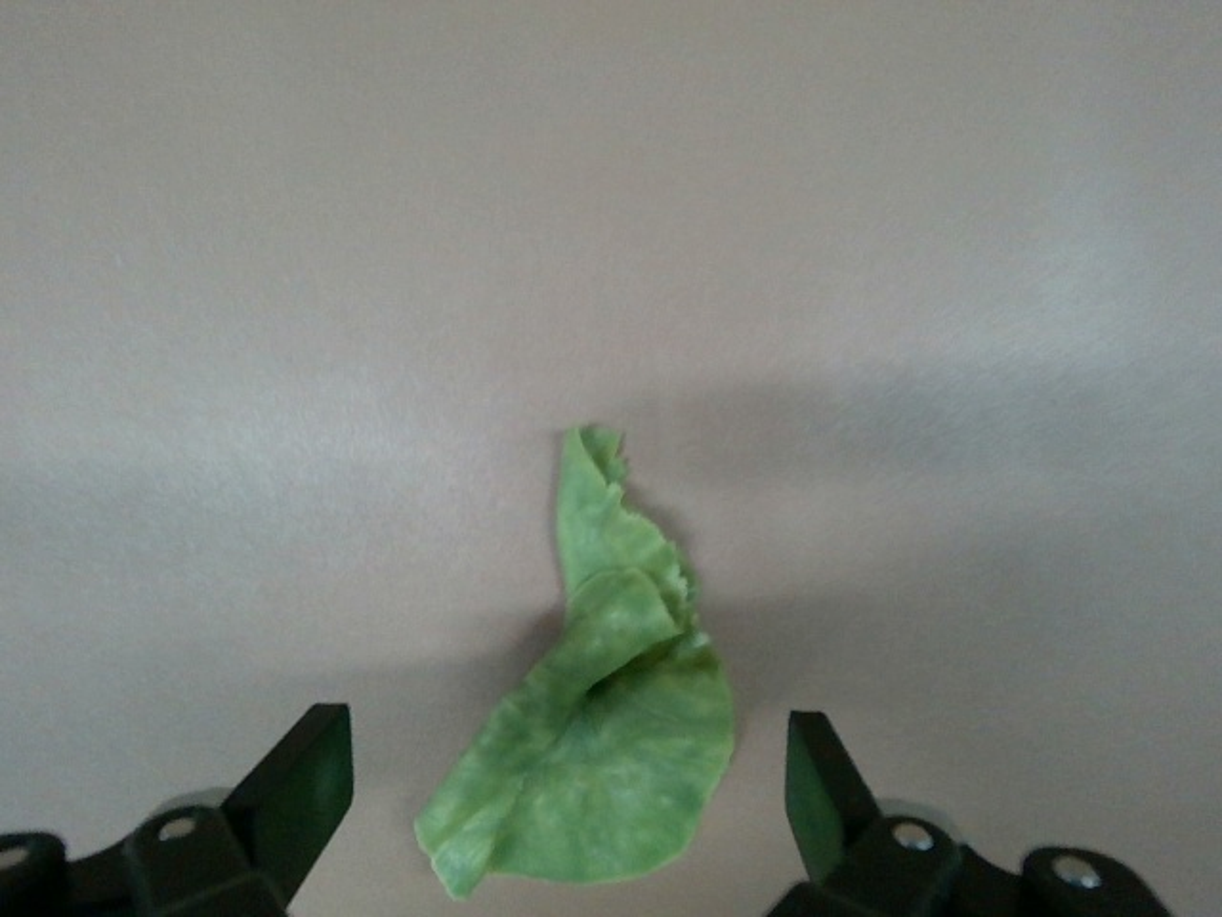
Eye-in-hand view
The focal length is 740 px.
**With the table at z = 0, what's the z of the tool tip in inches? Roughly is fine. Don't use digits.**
Three inches.

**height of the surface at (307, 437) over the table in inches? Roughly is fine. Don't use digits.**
Zero inches.

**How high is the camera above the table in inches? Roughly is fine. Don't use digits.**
Nine inches.

